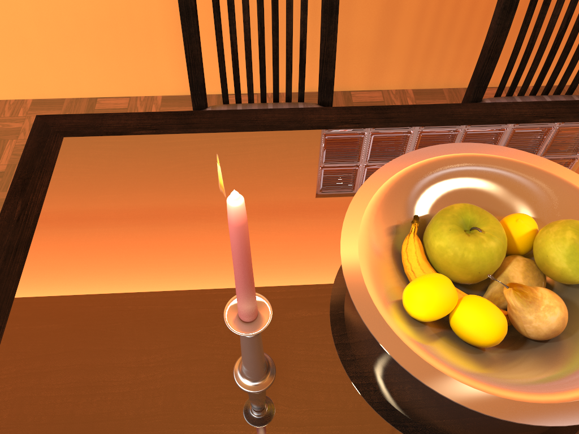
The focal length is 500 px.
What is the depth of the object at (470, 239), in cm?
55.5
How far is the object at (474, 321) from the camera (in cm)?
49.1
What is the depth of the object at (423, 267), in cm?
53.3
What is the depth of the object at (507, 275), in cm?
54.8
